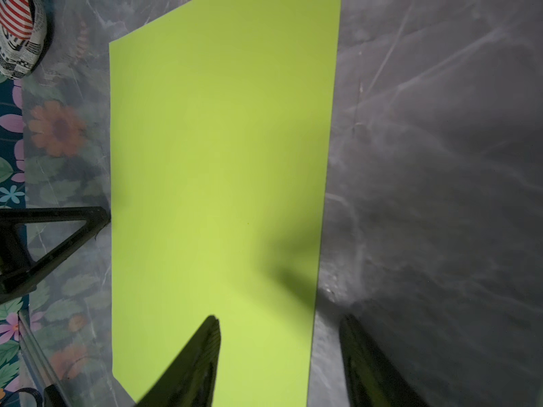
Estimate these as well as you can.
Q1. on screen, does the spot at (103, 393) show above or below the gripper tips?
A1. below

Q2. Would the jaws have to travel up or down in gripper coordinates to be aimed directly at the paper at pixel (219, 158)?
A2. up

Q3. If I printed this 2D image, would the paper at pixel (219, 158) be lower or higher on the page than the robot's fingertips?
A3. higher

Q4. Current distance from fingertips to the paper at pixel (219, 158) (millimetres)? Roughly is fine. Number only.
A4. 85

